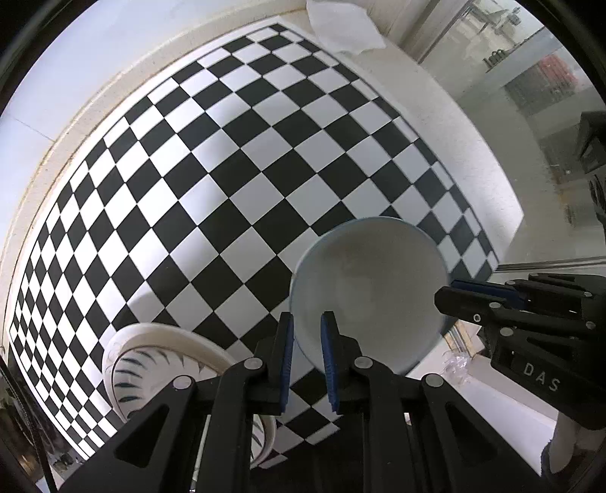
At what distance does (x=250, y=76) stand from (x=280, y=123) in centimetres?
9.0

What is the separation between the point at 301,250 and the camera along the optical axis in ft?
0.72

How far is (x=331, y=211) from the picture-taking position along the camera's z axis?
0.23m

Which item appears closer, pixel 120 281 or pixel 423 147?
pixel 120 281

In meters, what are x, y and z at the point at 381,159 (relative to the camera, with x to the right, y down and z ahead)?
(0.083, -0.108, 0.233)

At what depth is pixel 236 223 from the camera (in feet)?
0.70

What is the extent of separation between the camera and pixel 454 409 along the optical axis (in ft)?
0.17

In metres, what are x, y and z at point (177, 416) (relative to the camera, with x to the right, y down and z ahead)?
(-0.039, 0.048, 0.050)

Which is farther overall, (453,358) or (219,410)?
(453,358)

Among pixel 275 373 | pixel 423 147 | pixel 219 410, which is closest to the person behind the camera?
pixel 219 410

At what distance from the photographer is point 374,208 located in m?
0.23

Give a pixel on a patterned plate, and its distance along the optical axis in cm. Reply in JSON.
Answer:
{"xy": [150, 356], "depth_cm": 16.8}

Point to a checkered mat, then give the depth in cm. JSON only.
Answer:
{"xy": [212, 171], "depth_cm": 21.2}

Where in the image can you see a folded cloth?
(342,23)

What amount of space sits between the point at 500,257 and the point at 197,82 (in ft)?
1.59

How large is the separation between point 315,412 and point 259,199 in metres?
0.24

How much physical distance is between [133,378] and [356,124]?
37.2cm

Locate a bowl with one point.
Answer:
(370, 292)

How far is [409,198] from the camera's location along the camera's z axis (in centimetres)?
23.6

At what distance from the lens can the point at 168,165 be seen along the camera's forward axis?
206 millimetres

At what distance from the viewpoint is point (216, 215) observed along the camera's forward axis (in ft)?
0.69
